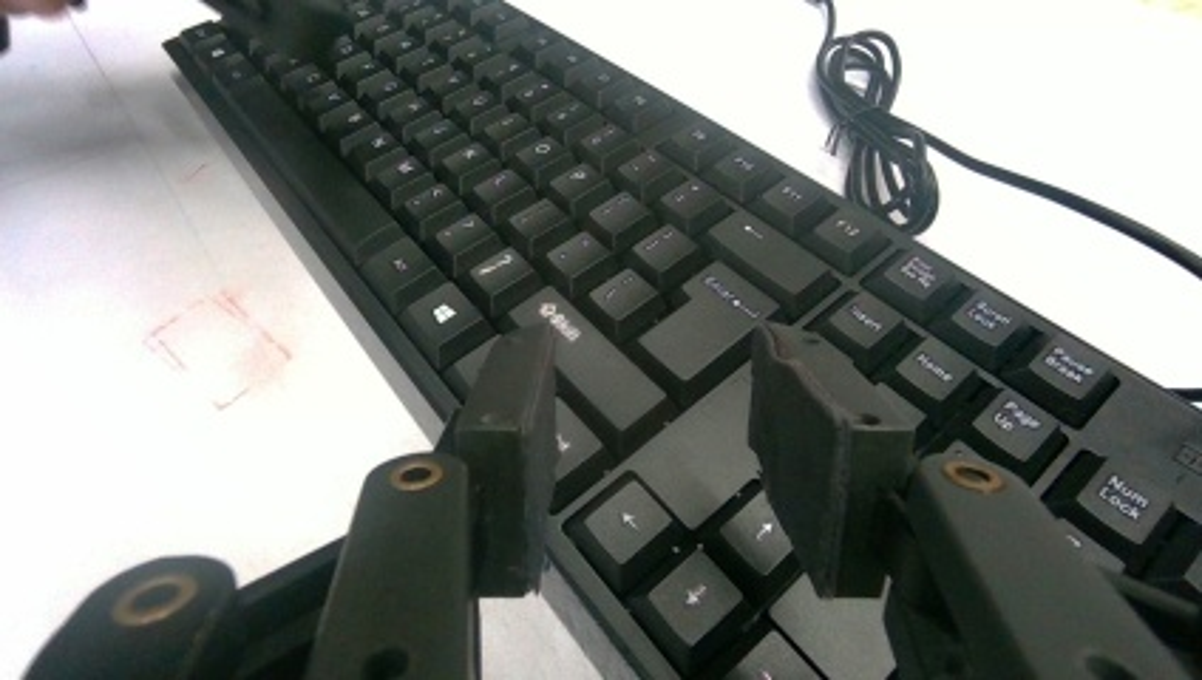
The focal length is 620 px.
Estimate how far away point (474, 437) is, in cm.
7.2
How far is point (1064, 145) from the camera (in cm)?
22.2
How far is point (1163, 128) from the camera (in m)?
0.23
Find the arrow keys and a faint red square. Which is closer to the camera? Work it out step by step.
Arrow keys: at (630, 522), depth ≈ 12.3 cm
Faint red square: at (214, 349), depth ≈ 17.9 cm
Depths: 12.3 < 17.9
Closer to the camera: arrow keys
